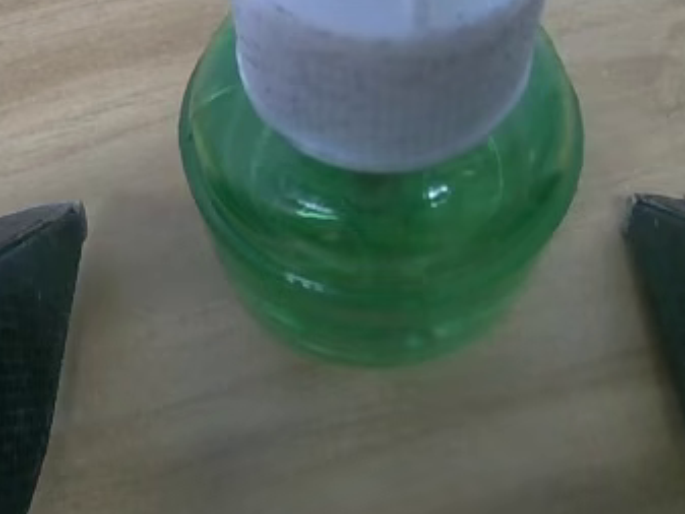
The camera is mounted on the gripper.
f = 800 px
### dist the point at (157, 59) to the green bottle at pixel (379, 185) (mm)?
Estimated: 66 millimetres.

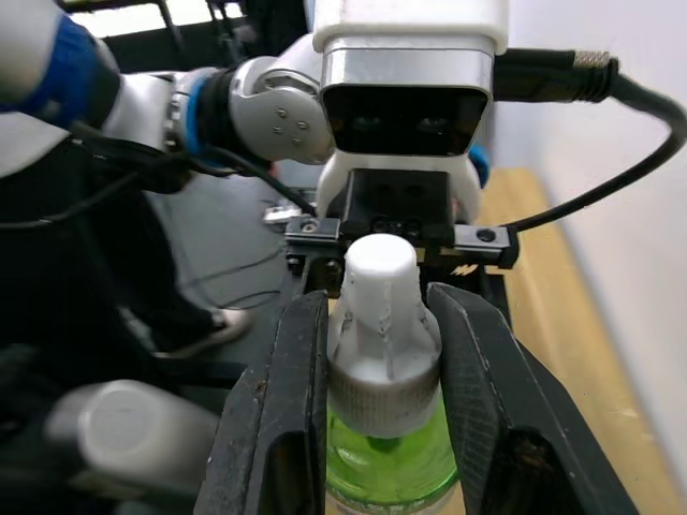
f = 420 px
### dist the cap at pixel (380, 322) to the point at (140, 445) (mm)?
Estimated: 377 millimetres.

